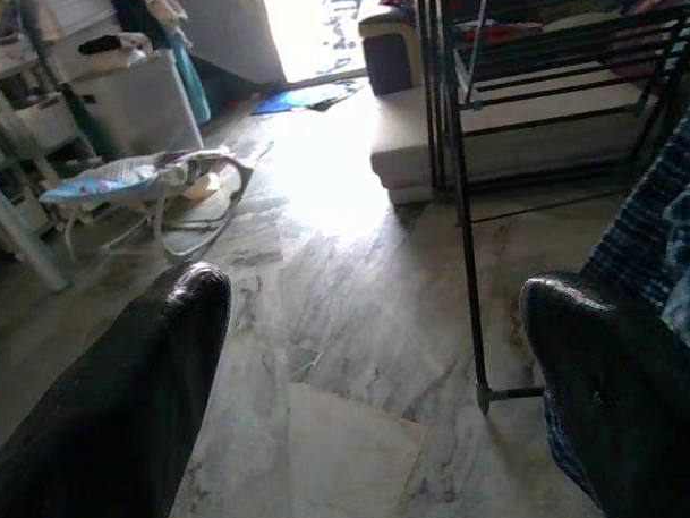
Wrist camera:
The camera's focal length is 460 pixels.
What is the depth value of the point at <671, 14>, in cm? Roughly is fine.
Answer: 91 centimeters
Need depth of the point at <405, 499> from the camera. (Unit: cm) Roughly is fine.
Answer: 76 centimeters
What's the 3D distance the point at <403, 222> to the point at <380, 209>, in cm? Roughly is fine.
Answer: 13 centimeters
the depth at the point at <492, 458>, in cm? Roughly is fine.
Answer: 78 centimeters
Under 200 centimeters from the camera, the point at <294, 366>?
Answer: yes
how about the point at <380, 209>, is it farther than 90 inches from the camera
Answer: no
